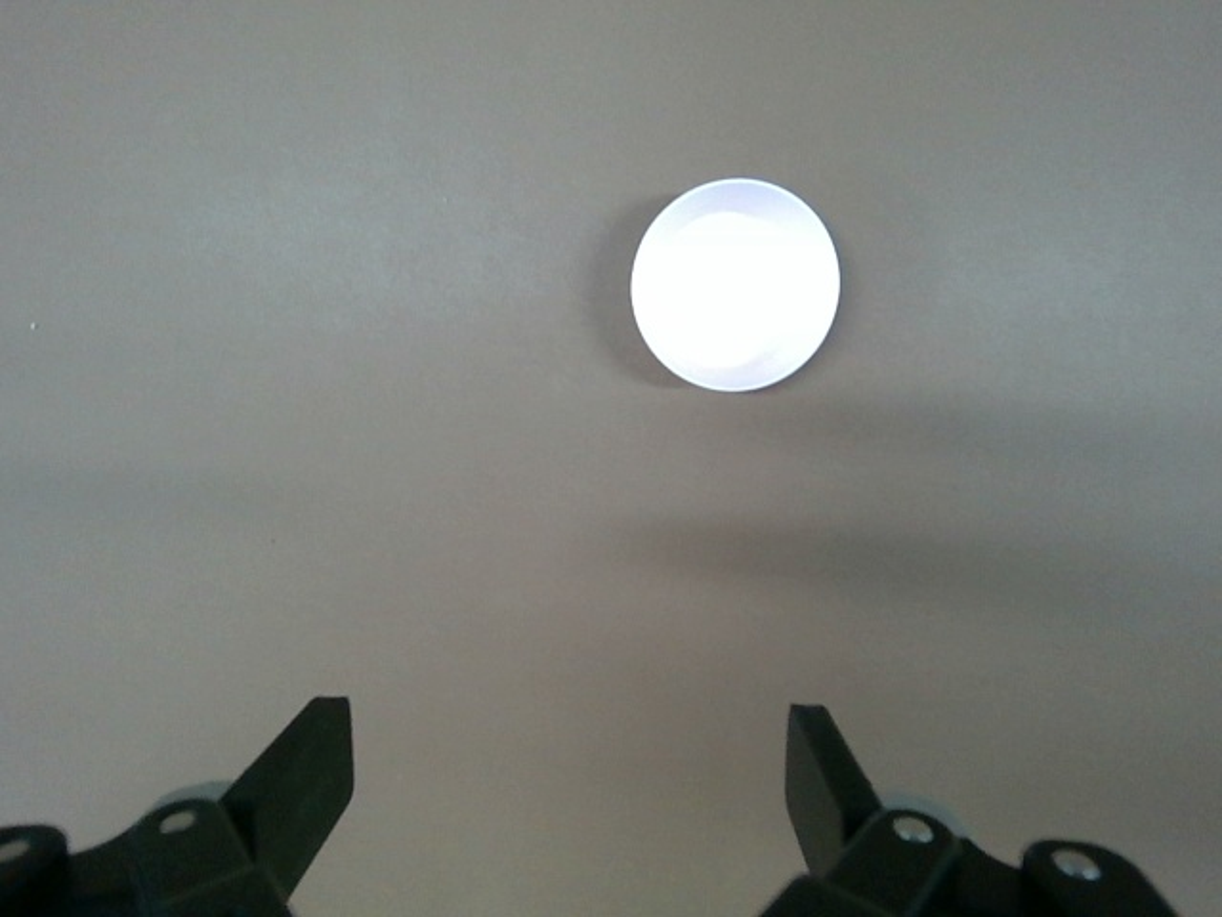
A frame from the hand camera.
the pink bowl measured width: 12 cm
